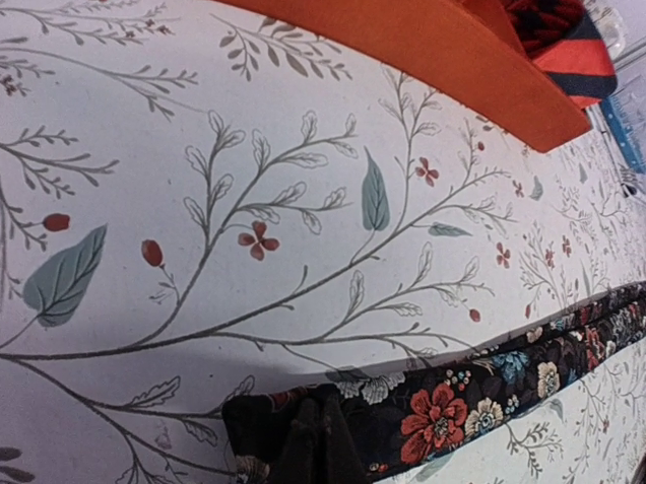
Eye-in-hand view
Q1. Which is further off, the spot at pixel (487, 422) or the spot at pixel (202, 263)? Use a full sentence.
A1. Of the spot at pixel (487, 422) and the spot at pixel (202, 263), the more remote from the camera is the spot at pixel (487, 422).

Q2. Find the depth of the spot at pixel (101, 276). Use a full sentence.
A2. In this image, the depth of the spot at pixel (101, 276) is roughly 82 millimetres.

Q3. If I drew a straight line from the spot at pixel (202, 263) to the spot at pixel (282, 11), how long would it be? Use a full sentence.
A3. The actual distance between the spot at pixel (202, 263) and the spot at pixel (282, 11) is close to 115 millimetres.

Q4. Identify the one closer to the camera: the spot at pixel (284, 243) or the spot at pixel (418, 239). Use a full sentence.
A4. Measured from the camera, the closer of the spot at pixel (284, 243) and the spot at pixel (418, 239) is the spot at pixel (284, 243).

Q5. distance from the spot at pixel (487, 422) to the spot at pixel (284, 243)? Use a full sentence.
A5. The vector from the spot at pixel (487, 422) to the spot at pixel (284, 243) has a length of 113 millimetres.

Q6. Tell me how far into the scene the spot at pixel (282, 11) sits, measured from the camera. Use a full sentence.
A6. The spot at pixel (282, 11) has a depth from the camera of 130 millimetres.

Q7. Distance from camera to the spot at pixel (444, 16): does it exceed 270 millimetres? Write 1 for yes and 0 for no.
A7. 0

